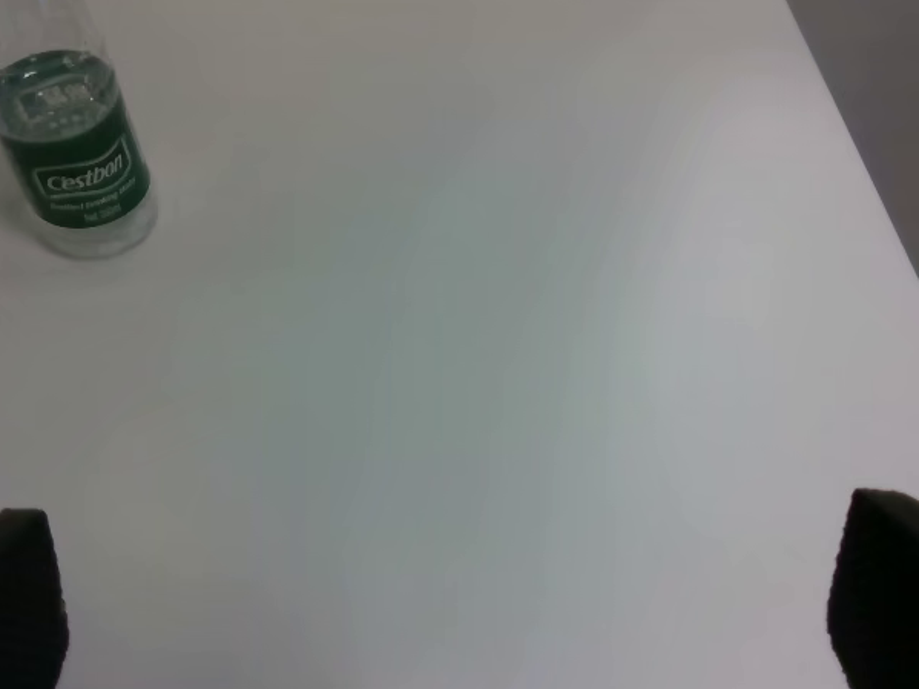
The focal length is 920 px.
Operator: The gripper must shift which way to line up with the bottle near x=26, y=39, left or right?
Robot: left
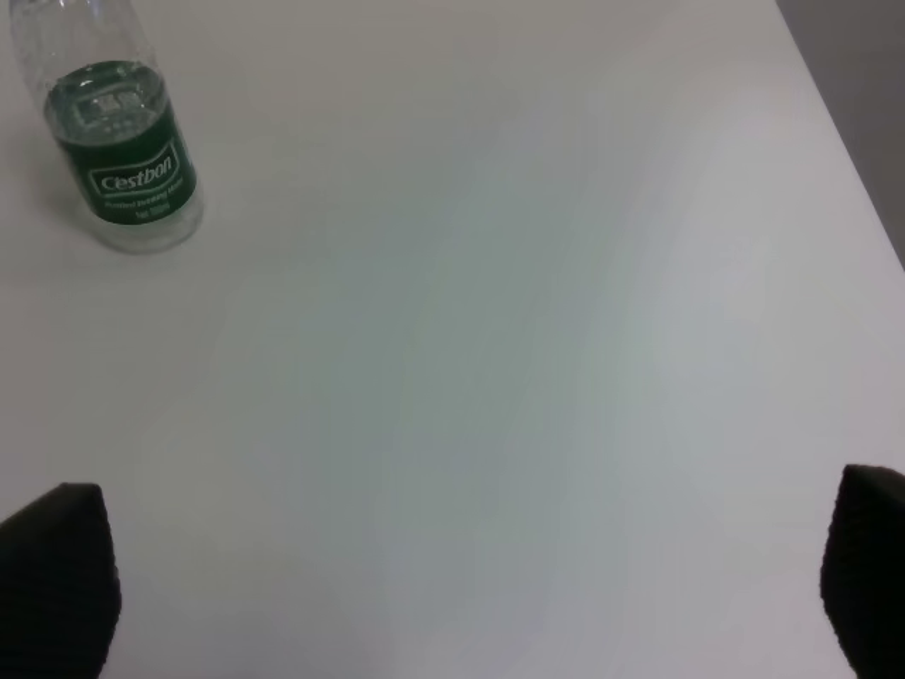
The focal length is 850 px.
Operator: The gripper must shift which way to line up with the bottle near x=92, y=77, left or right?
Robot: left
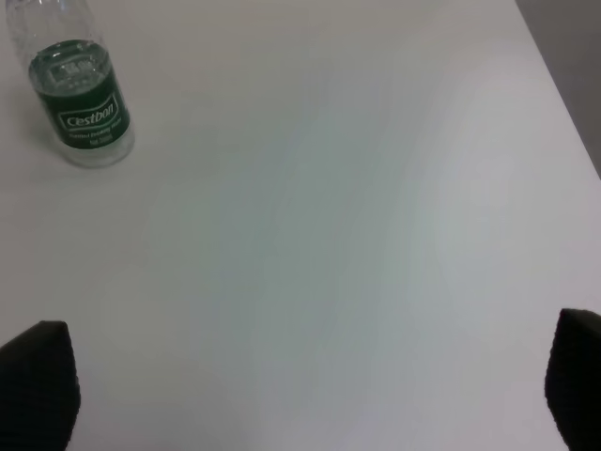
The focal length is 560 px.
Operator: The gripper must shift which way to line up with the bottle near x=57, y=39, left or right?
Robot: left
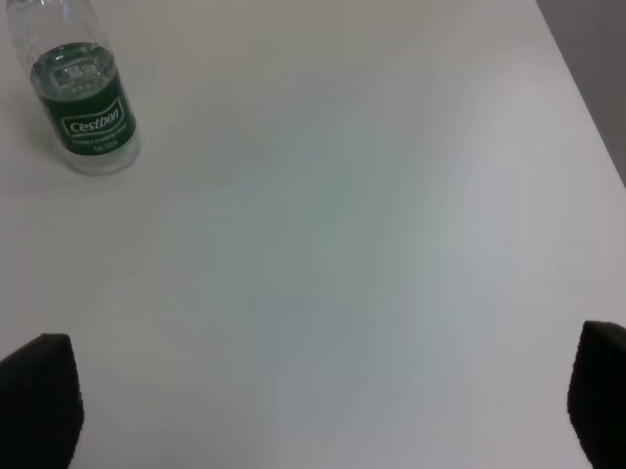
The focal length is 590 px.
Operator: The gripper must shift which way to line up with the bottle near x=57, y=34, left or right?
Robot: left
